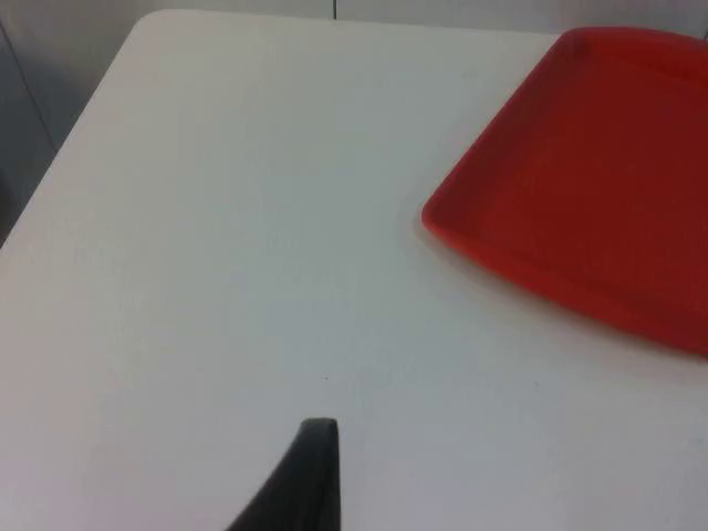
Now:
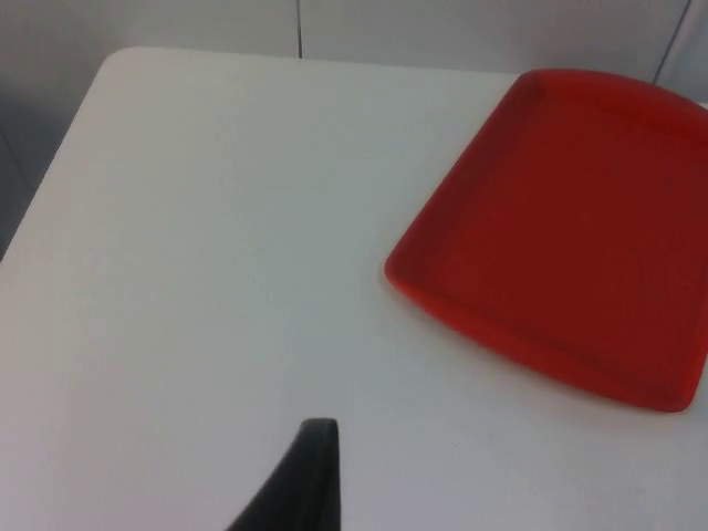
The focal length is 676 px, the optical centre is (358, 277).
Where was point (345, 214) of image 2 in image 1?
[380, 165]
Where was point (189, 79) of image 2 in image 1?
[221, 38]
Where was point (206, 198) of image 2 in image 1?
[236, 149]
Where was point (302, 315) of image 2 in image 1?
[335, 261]
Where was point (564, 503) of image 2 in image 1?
[621, 453]
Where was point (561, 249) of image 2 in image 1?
[611, 200]
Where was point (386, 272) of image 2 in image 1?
[424, 220]
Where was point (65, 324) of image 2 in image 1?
[89, 265]
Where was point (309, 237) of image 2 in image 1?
[342, 186]
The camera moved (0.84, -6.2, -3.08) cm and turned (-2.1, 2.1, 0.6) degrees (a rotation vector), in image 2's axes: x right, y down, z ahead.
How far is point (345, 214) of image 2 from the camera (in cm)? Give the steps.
In image 1: (380, 165)
Lens distortion: small
Corrected for the turn = (380, 165) rotated by (2.1, -2.1, -0.6) degrees = (354, 139)
Disparity in y = 139 − 214 = -75 px
Pixels from centre = 139 − 277 = -138 px
Depth = (focal length × move down − pixels from centre × move ahead) ÷ disparity = (676 × (-6.2) − (-138) × (-3.08)) ÷ (-75) = (-4191.2 − 425.04) ÷ (-75) = -4616.24 ÷ (-75) = 61.5 cm
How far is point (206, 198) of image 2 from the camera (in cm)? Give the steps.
In image 1: (236, 149)
Lens distortion: small
Corrected for the turn = (236, 149) rotated by (2.1, -2.1, -0.6) degrees = (208, 124)
Disparity in y = 124 − 198 = -74 px
Pixels from centre = 124 − 277 = -153 px
Depth = (focal length × move down − pixels from centre × move ahead) ÷ disparity = (676 × (-6.2) − (-153) × (-3.08)) ÷ (-74) = (-4191.2 − 471.24) ÷ (-74) = -4662.44 ÷ (-74) = 63.0 cm
